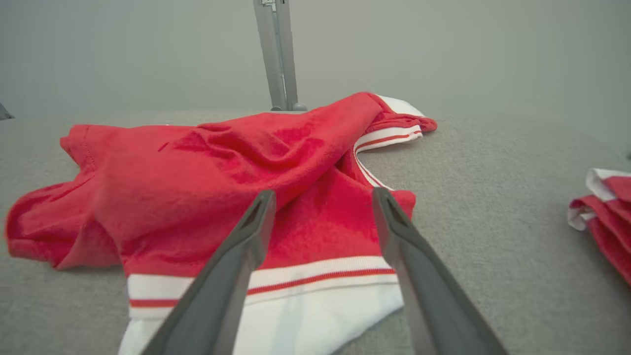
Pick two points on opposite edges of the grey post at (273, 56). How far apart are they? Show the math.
Real size ≈ 7.4 cm
Endpoints: (263, 58), (293, 53)
Size in pixels = √((293 - 263)² + (58 - 53)²) = 30 px
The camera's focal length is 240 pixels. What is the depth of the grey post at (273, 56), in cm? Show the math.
Depth = focal length · real size / size in pixels = 240 · 7.4 / 30 = 59.2 cm
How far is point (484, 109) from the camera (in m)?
0.603
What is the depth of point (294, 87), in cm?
63.7
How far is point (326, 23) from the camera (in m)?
0.541
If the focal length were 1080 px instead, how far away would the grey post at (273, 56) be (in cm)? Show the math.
Depth = focal length · real size / size in pixels = 1080 · 7.4 / 30 = 266.4 cm
